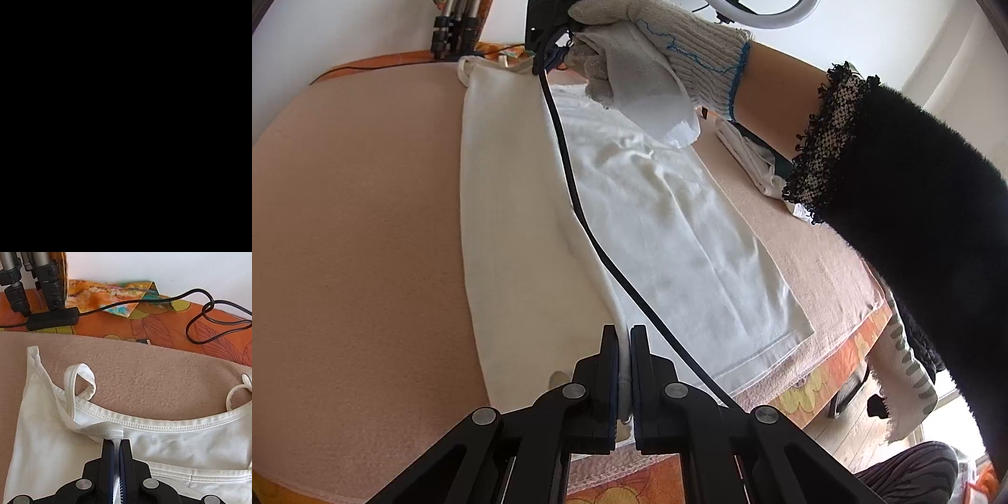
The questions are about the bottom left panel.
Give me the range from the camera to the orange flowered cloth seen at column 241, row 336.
about 22.2 cm
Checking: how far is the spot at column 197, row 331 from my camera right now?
about 21.8 cm
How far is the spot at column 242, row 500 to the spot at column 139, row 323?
about 20.7 cm
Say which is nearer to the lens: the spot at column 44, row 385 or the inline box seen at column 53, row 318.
the spot at column 44, row 385
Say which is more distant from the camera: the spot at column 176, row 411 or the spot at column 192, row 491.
the spot at column 176, row 411
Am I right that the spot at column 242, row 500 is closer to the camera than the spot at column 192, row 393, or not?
yes
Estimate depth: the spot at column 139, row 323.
about 22.2 cm
